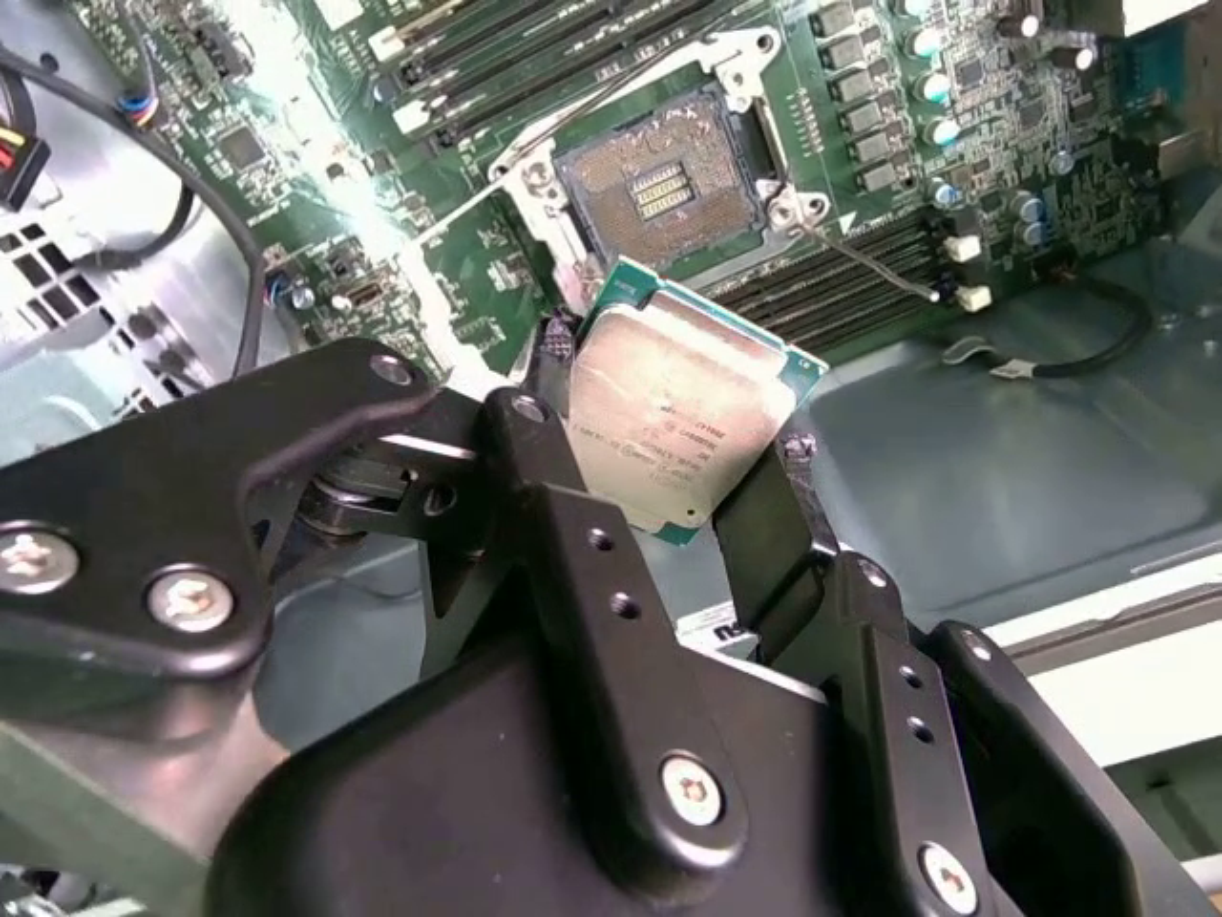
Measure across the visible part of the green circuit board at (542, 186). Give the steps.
Real size ≈ 31.6 cm
Opposite edges: (218, 186), (1133, 186)
Apparent size = 1133 − 218 = 915 px
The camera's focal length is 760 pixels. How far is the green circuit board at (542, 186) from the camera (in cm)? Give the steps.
Depth = focal length × real size / apparent size = 760 × 31.6 / 915 = 26.2 cm
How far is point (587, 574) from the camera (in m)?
0.082
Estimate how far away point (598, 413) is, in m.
0.147
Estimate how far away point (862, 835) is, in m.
0.074
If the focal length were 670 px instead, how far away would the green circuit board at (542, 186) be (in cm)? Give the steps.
Depth = focal length × real size / apparent size = 670 × 31.6 / 915 = 23.1 cm
